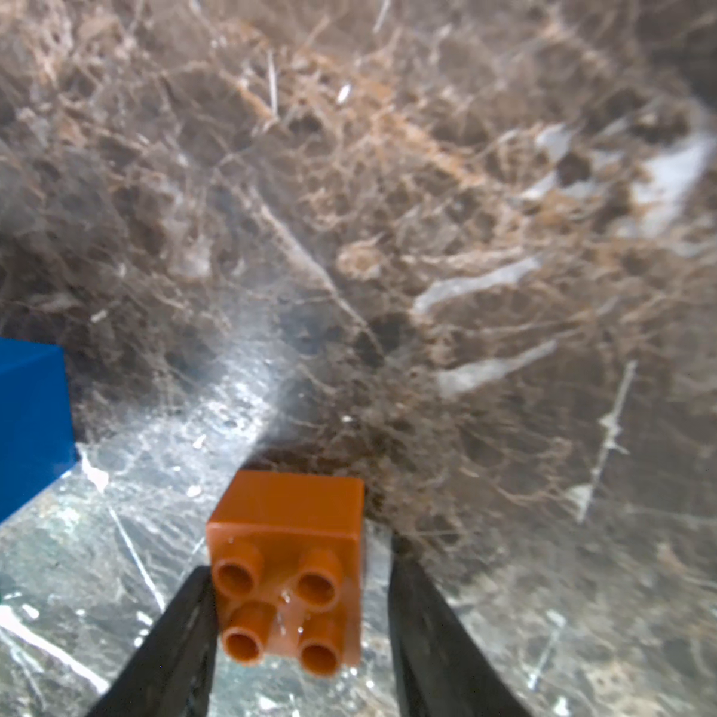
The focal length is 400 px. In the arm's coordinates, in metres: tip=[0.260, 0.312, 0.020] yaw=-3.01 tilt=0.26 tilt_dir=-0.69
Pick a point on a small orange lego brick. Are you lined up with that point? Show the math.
Small orange lego brick: at (288, 560)
Spot straight below the gripper: (309, 585)
Gap right in the picture ≈ -0.002 m
Gap up in the picture ≈ 0.015 m
Picture right, in the arm's axes = (cos(yaw), sin(yaw)) = (cos(-3.01), sin(-3.01)) = (-0.991, -0.131)
Picture up, in the arm's axes = (-sin(yaw), cos(yaw)) = (0.131, -0.991)
Move = gap right × picture right + gap up × picture up = -0.002 × (-0.991, -0.131) + 0.015 × (0.131, -0.991) = (0.004, -0.015) m
Target = tip + move = (0.260, 0.312) + (0.004, -0.015) = (0.264, 0.297) m
Distance to move = √(0.004² + (-0.015)²) = 0.016 m
Lined up (within 0.02 m)? 0.016 < 0.02, so yes
